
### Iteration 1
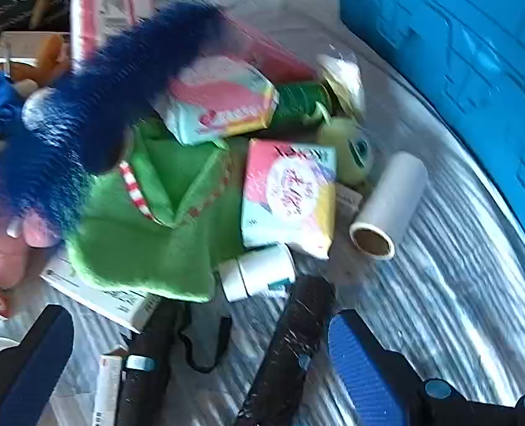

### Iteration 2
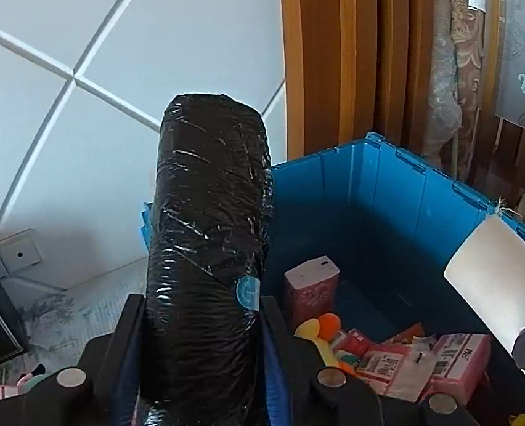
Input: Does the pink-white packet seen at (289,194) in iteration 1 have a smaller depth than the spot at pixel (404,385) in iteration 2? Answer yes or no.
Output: Yes
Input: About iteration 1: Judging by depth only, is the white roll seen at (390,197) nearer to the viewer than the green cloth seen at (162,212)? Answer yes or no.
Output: No
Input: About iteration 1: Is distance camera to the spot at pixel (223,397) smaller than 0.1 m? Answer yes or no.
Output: No
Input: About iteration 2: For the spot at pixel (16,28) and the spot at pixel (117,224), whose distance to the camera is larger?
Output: spot at pixel (117,224)
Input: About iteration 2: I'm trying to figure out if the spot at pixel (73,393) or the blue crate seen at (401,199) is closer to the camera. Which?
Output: spot at pixel (73,393)
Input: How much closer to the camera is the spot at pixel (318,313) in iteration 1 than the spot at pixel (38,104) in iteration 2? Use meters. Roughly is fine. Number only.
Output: 0.27
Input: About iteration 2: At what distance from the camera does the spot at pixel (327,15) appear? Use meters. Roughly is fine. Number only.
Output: 0.72
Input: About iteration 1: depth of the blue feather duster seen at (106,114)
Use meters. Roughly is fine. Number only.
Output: 0.23
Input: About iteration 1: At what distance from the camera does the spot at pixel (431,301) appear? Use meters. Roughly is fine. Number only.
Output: 0.33
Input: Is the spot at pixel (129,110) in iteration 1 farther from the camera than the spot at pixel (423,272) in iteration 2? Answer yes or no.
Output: No
